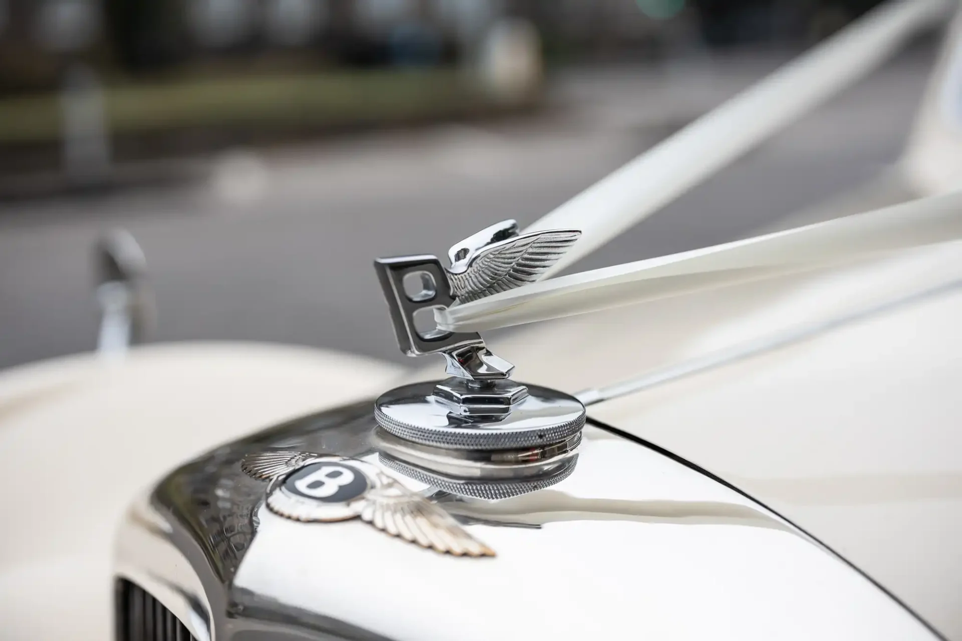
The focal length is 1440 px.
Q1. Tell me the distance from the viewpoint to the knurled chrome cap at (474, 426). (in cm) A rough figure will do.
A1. 54 centimetres

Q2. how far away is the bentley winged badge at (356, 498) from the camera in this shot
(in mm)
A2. 540 millimetres

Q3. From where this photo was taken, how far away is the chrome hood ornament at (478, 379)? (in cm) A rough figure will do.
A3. 57 centimetres

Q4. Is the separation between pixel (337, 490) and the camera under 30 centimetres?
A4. No

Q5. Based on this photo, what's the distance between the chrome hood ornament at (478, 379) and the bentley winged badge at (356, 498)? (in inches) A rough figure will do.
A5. 3 inches

